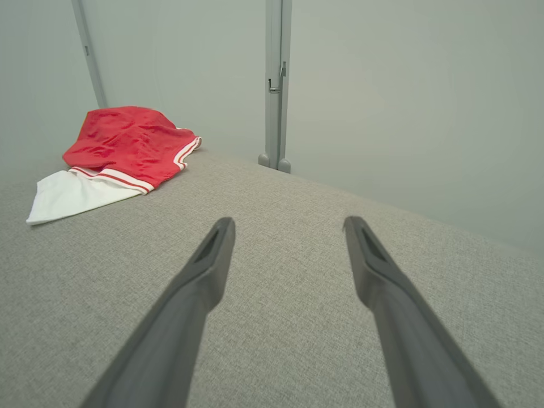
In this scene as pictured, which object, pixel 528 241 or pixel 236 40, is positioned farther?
pixel 236 40

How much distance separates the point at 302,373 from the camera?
0.573 ft

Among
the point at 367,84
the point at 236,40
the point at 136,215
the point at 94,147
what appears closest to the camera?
the point at 136,215

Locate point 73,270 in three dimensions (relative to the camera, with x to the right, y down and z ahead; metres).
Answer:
(-0.177, 0.059, 0.252)

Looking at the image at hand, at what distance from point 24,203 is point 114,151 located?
0.142 metres

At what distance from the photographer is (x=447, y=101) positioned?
1.658 feet

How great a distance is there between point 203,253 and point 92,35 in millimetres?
1417

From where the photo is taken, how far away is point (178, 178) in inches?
15.74

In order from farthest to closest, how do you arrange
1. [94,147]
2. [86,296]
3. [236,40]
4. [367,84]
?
[236,40]
[367,84]
[94,147]
[86,296]

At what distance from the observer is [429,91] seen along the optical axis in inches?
20.29

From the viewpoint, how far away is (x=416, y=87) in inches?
20.68

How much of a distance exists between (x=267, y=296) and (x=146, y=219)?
6.65 inches

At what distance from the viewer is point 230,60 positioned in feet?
2.495

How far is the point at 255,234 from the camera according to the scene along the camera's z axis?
11.46 inches

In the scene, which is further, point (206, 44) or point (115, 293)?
point (206, 44)

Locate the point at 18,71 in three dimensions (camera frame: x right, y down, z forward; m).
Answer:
(-0.894, -0.470, 0.968)

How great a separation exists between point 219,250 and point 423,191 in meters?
0.626

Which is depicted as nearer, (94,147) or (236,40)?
(94,147)

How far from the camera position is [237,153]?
907mm

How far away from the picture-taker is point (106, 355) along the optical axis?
0.189m

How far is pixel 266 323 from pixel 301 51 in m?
0.611

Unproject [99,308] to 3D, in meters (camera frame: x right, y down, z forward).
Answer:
(-0.134, 0.081, 0.218)

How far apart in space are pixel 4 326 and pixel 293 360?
0.223 meters
